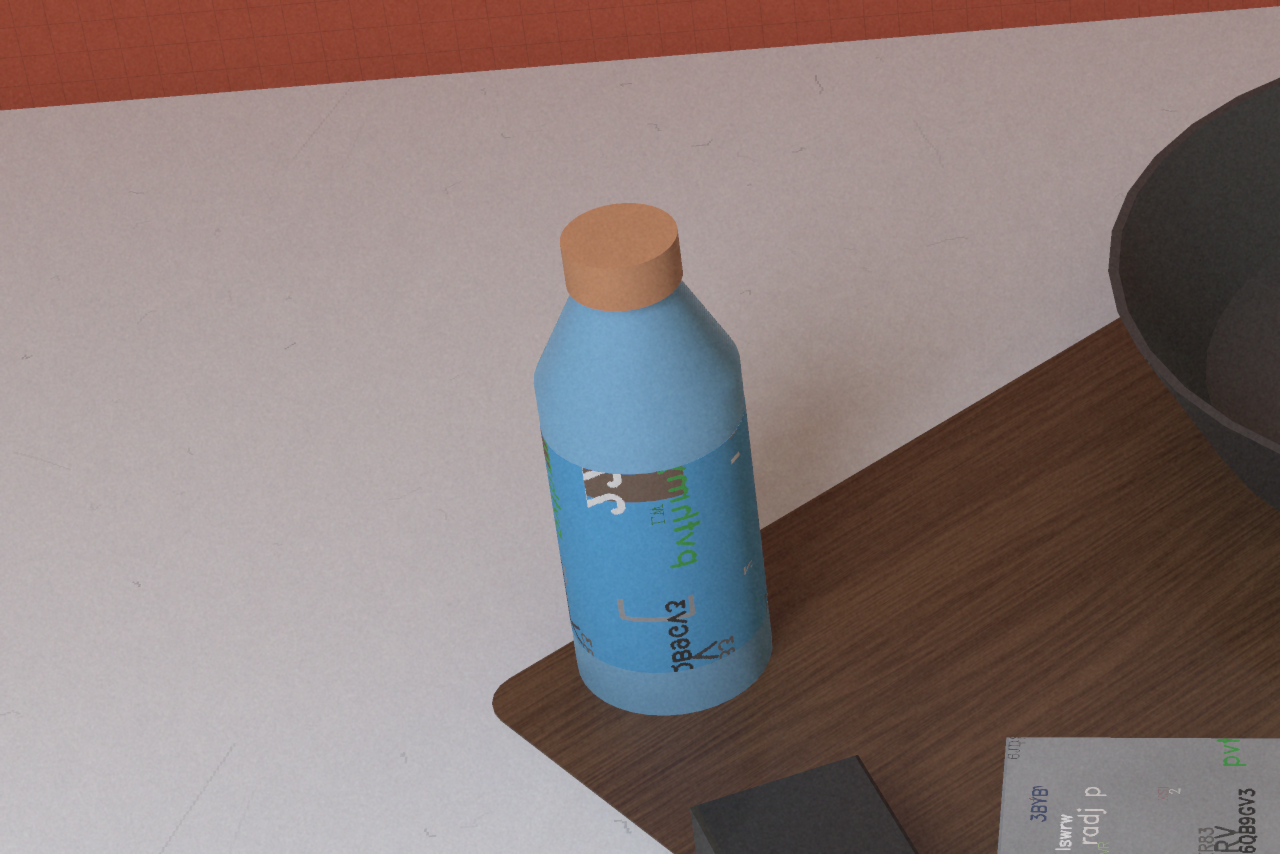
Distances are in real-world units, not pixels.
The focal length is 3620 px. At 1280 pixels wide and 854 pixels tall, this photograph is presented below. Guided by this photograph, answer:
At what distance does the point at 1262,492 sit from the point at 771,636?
5.69 inches

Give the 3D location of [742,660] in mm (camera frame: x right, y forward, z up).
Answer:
(27, 970, -63)

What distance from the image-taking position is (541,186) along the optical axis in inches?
47.07

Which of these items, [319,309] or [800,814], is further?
[319,309]

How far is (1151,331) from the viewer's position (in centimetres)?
103.3

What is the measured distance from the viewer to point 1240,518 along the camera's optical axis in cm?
101.2

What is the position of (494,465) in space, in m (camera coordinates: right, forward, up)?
(-0.043, 1.073, -0.011)

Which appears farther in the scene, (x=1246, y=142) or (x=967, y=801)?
(x=1246, y=142)

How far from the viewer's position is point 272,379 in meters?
1.122

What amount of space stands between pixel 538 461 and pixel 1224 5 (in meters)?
0.501

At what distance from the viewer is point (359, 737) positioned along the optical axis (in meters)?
0.979

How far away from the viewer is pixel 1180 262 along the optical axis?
1077mm

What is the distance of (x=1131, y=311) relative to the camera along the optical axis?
1.025m

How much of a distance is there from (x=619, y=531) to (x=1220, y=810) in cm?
17.1

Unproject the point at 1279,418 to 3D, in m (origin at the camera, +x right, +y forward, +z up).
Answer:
(0.184, 1.041, 0.002)

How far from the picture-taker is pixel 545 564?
3.384ft

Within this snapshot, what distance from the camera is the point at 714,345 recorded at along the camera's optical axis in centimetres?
92.5

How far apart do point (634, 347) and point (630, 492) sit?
4.0 cm

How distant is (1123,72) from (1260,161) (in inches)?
4.60

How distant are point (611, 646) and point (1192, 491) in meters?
0.180
